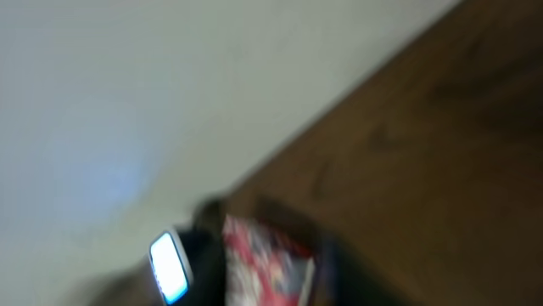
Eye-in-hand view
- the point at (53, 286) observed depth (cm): 61
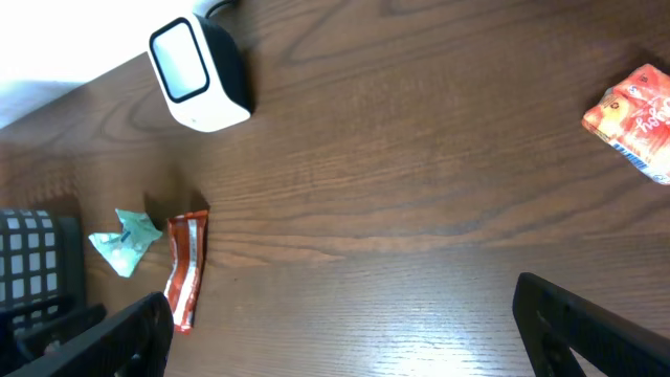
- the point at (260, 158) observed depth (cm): 43
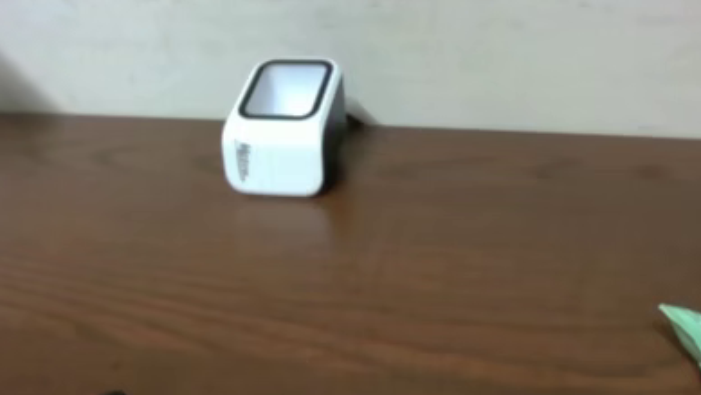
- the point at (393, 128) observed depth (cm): 63
